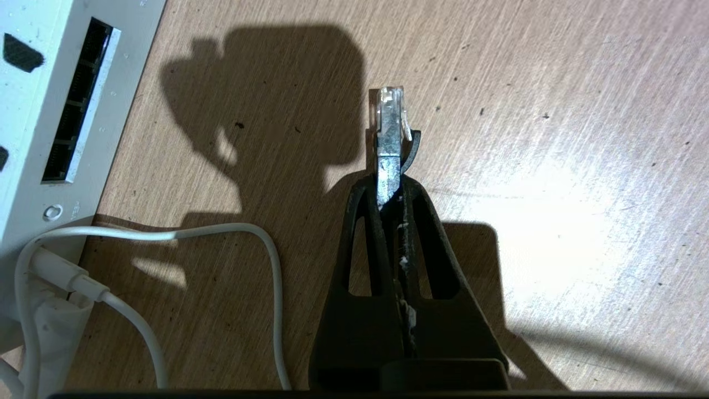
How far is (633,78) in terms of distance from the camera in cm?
11.3

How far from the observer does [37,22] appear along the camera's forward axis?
0.355 ft

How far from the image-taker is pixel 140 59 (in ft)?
0.45

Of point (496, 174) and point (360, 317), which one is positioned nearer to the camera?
point (360, 317)

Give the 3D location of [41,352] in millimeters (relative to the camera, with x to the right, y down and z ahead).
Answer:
(-114, 54, 133)

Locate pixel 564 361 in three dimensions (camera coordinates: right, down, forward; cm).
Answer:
(7.5, 5.6, 12.7)

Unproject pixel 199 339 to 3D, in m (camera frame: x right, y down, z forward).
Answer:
(-0.064, 0.056, 0.151)

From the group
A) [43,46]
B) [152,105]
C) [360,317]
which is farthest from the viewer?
[152,105]

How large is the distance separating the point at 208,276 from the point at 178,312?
0.069 ft

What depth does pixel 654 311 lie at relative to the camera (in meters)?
0.12

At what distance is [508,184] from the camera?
123 millimetres

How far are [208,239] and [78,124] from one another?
0.197ft

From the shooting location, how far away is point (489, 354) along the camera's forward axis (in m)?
0.07

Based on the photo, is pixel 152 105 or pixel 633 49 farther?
pixel 152 105

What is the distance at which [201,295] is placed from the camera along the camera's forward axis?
0.15 meters

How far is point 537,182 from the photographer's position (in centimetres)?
12.2

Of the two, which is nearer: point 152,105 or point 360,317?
point 360,317

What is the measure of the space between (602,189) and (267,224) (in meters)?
0.12

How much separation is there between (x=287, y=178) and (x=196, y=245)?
0.05 m

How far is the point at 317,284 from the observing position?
14.1cm

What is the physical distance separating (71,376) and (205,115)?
13.4cm

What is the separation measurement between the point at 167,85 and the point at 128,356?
116mm

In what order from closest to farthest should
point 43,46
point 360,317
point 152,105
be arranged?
point 360,317, point 43,46, point 152,105
